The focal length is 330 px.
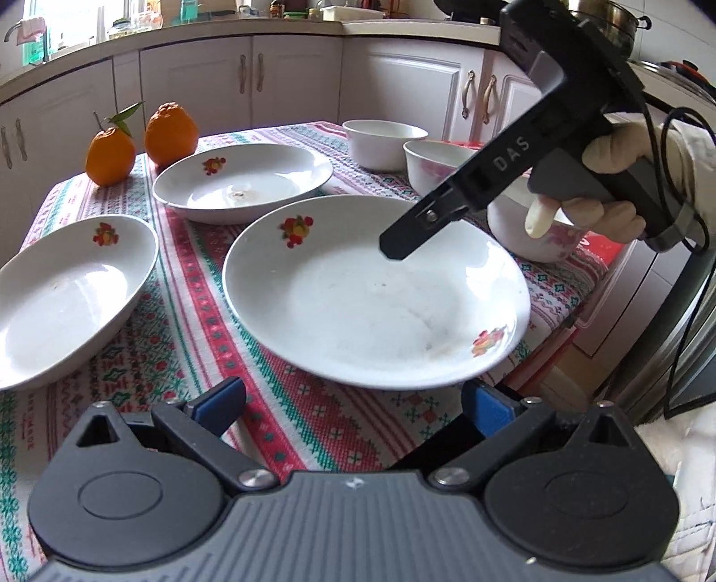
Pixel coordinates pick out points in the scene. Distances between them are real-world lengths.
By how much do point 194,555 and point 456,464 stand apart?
5.5 centimetres

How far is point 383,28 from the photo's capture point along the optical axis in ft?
2.635

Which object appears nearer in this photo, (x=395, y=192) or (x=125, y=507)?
(x=125, y=507)

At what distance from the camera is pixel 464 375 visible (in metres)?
0.129

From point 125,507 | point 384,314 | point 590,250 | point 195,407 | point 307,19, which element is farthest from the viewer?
point 307,19

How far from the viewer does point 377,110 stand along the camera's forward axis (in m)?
1.049

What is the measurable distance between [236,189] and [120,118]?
0.747 ft

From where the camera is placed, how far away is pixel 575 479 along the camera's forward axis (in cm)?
5.0

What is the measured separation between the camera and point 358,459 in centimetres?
13.2

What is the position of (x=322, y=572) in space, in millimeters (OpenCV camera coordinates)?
(-5, 40, 37)

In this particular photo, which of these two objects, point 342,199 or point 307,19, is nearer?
point 342,199

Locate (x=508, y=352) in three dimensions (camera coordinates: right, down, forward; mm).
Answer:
(69, 23, 137)

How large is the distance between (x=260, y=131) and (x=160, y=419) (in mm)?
588

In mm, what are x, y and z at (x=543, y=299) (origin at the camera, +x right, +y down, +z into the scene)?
(146, -1, 229)

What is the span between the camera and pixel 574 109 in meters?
0.117

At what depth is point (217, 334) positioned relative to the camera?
0.593ft

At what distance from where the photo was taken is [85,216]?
0.283 meters

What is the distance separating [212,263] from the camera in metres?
0.233

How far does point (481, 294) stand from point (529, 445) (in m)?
0.148

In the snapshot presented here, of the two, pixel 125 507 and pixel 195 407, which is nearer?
pixel 125 507

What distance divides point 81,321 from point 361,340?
0.622ft

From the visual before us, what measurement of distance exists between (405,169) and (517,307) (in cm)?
28.8

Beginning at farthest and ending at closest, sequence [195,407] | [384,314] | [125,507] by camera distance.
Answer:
[384,314]
[195,407]
[125,507]
